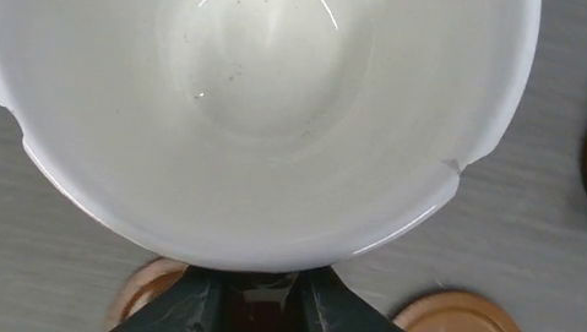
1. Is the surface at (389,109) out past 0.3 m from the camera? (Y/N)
N
